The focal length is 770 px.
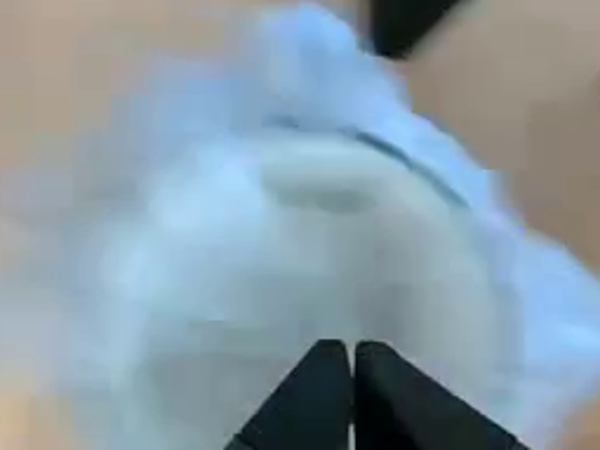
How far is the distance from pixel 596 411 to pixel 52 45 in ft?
0.661

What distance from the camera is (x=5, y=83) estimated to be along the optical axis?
24.1 centimetres

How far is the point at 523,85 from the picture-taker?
230 millimetres

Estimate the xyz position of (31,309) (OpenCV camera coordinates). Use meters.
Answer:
(-0.084, 0.027, 0.239)

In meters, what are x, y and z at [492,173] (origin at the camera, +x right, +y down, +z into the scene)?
(0.058, -0.015, 0.230)

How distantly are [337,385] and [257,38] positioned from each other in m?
0.166

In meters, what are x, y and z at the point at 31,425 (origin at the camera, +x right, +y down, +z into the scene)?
(-0.085, 0.064, 0.239)

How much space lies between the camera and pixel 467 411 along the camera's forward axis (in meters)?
0.081

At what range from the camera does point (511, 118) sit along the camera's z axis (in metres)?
0.231

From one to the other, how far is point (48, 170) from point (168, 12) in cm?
6.2

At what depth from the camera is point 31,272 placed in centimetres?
23.9

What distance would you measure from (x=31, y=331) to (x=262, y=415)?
18.0 cm

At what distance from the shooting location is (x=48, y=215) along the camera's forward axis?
0.783 ft

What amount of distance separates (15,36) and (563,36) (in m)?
0.168

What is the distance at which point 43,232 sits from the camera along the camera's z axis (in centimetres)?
23.9

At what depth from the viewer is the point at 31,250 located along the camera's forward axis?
23.9 cm

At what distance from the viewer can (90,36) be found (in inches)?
9.43
